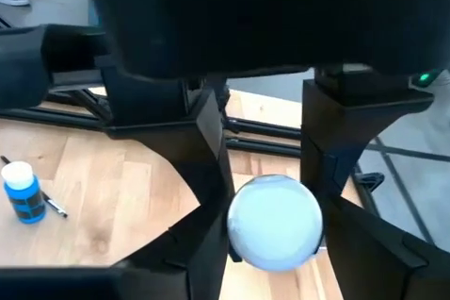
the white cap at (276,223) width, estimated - 2.7 centimeters
